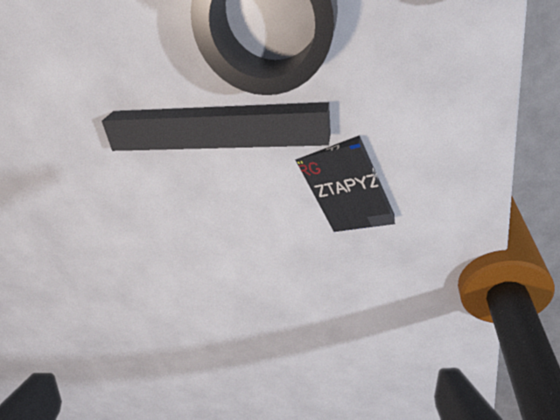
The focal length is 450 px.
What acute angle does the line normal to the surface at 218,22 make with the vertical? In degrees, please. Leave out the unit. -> 90
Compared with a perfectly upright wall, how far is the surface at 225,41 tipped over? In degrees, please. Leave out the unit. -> 0
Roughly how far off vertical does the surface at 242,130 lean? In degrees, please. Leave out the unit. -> 90
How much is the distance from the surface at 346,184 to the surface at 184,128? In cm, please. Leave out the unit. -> 15.7
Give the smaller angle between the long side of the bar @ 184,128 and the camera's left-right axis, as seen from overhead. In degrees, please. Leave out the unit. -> 6
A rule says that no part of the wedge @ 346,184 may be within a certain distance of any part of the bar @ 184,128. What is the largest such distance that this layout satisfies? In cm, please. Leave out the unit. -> 1.1
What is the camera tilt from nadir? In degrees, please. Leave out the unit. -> 36
